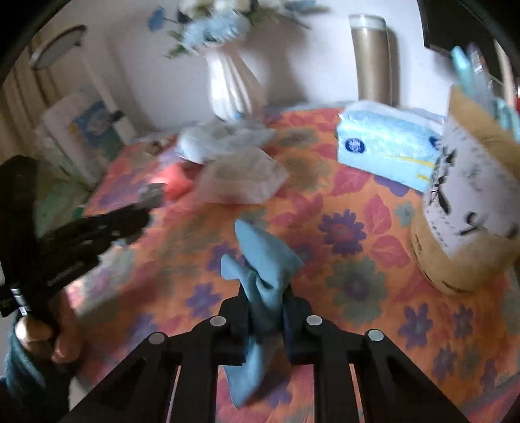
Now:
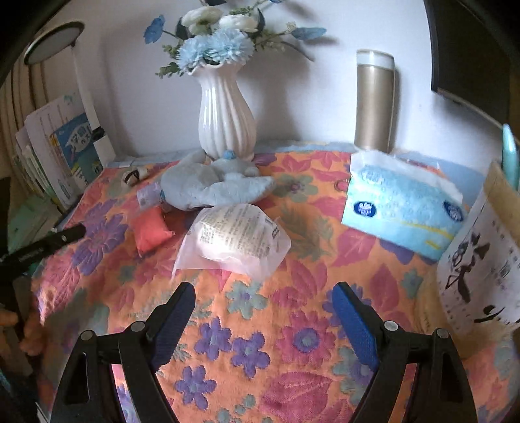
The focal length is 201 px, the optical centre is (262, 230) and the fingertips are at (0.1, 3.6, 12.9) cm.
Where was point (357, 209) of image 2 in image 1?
[348, 146]
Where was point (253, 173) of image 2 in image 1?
[260, 127]
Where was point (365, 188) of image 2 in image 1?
[351, 126]
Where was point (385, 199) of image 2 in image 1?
[371, 135]
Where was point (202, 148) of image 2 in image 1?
[216, 114]
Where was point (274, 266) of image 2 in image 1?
[273, 191]
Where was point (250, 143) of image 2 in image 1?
[258, 105]
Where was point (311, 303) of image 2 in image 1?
[308, 224]
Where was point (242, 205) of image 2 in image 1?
[247, 148]
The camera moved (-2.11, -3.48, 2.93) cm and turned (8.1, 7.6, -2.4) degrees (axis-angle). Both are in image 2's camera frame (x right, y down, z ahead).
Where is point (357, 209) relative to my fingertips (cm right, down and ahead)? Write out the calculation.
Match in image 1: (348, 146)
Lens distortion: too large to triangulate
Estimated depth ≈ 16.6 cm
Right of the camera ≈ 8.7 cm
Down from the camera ≈ -1.9 cm
Offset = (right, down, depth) - fingertips = (8.7, -1.9, 16.6) - (0.1, 3.6, 12.9) = (8.6, -5.5, 3.7) cm
Between the fingers? no
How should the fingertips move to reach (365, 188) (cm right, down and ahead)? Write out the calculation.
Match in image 1: (351, 126)
Lens distortion: too large to triangulate
Estimated depth ≈ 15.1 cm
Right of the camera ≈ 8.8 cm
Down from the camera ≈ -3.6 cm
Offset = (right, down, depth) - fingertips = (8.8, -3.6, 15.1) - (0.1, 3.6, 12.9) = (8.7, -7.2, 2.2) cm
Between the fingers? no
